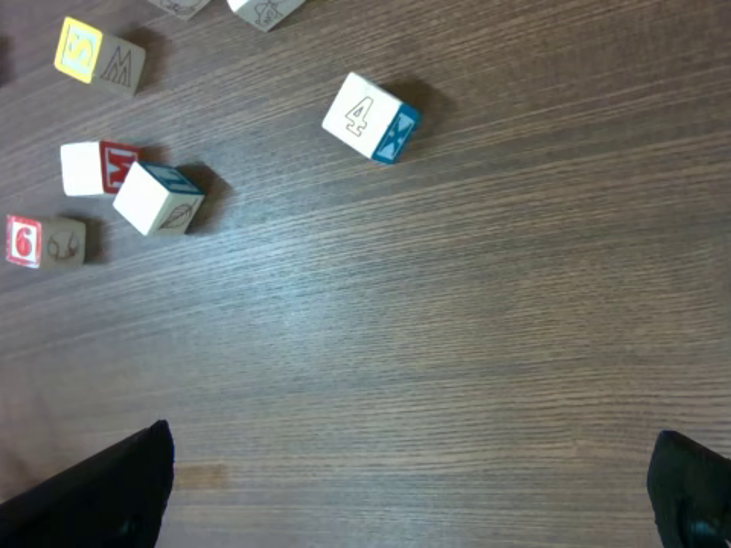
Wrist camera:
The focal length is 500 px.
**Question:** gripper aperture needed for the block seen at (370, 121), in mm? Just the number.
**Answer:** 40

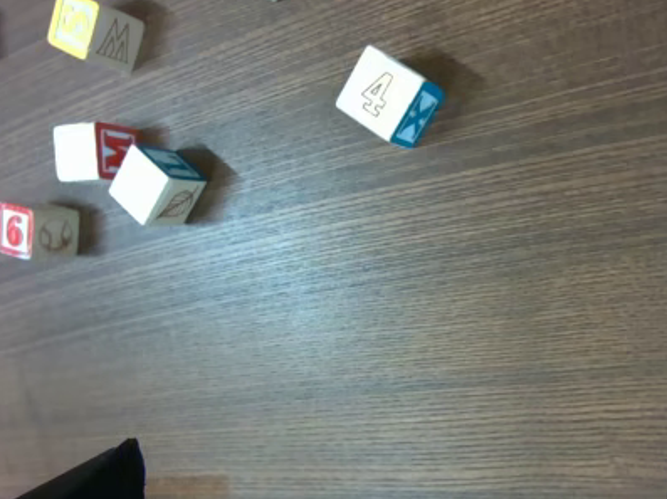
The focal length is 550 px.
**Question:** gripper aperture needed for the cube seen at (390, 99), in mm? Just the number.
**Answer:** 41

